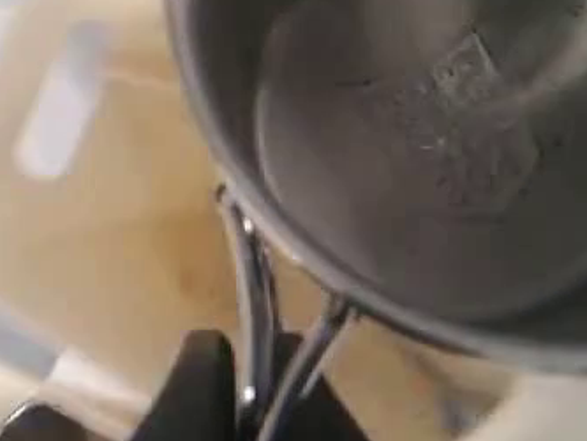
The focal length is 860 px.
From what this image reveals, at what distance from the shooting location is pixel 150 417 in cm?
9.1

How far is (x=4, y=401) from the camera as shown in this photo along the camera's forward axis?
34.5 centimetres

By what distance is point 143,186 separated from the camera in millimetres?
413

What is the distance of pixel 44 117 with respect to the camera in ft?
1.197

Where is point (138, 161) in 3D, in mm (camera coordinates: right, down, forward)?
(-74, -28, 407)

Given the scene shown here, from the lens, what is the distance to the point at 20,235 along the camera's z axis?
348 millimetres

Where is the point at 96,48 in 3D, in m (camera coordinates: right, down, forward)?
(-0.087, -0.076, 0.374)

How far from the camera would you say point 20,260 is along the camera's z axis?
13.39 inches

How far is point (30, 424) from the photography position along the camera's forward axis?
361mm

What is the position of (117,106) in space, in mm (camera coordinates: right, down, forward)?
(-81, -52, 391)

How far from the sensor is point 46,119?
1.198 ft

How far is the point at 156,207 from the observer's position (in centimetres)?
41.9
